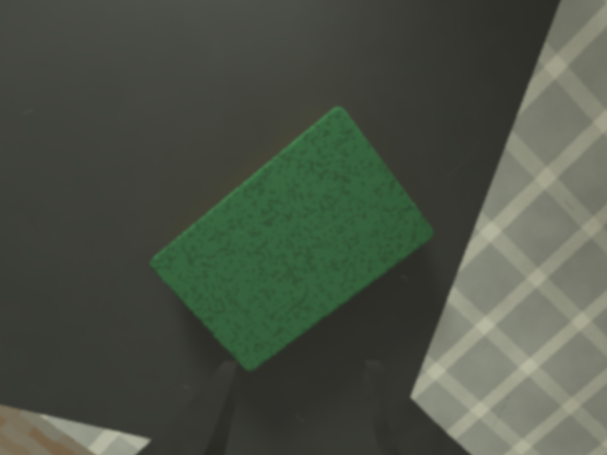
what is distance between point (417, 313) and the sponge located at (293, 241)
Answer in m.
~0.08 metres.
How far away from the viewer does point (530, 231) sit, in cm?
~23 centimetres.
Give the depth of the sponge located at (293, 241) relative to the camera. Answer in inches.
~8 inches.
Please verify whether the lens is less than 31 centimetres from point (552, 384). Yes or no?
Yes.
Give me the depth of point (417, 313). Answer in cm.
~23 centimetres.
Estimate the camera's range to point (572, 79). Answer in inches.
~8 inches.
